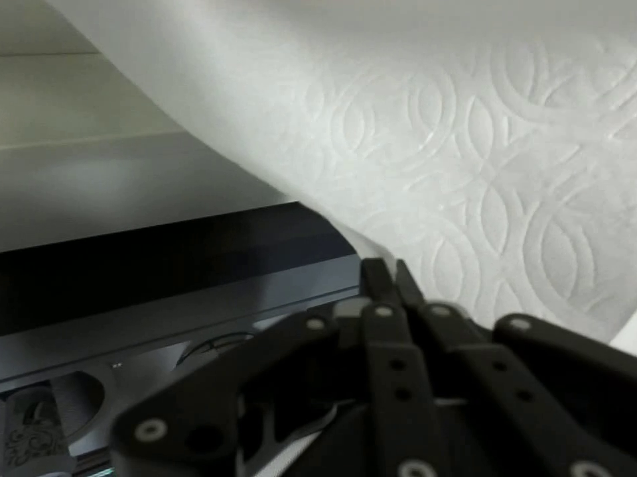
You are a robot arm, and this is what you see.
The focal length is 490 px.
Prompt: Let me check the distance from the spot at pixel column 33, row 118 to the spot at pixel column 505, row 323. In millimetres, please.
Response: 347 mm.

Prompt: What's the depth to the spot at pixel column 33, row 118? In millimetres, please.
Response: 339 mm.

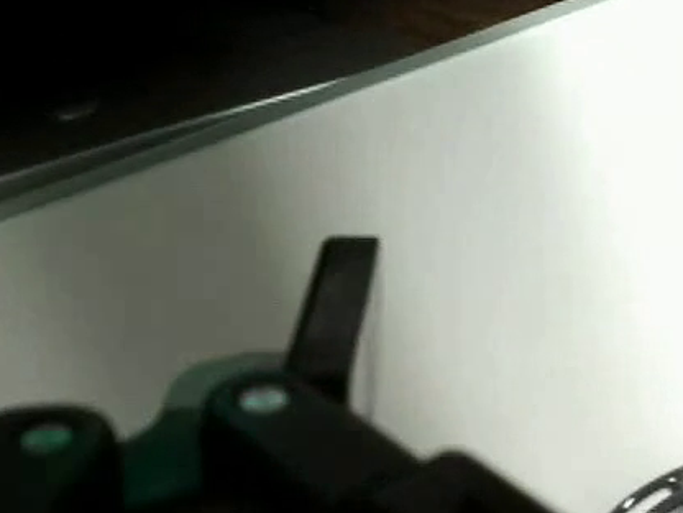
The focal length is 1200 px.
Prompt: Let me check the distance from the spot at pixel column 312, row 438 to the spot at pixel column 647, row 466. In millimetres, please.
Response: 444 mm.

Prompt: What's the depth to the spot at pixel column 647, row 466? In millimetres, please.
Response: 527 mm.

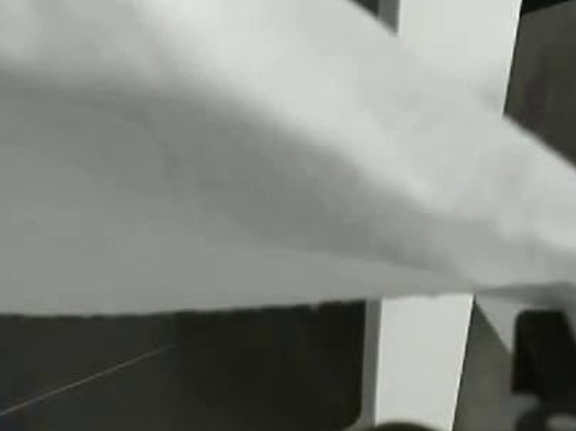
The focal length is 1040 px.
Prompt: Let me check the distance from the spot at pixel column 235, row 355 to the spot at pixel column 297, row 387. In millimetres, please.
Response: 58 mm.

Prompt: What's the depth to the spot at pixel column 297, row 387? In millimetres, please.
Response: 812 mm.

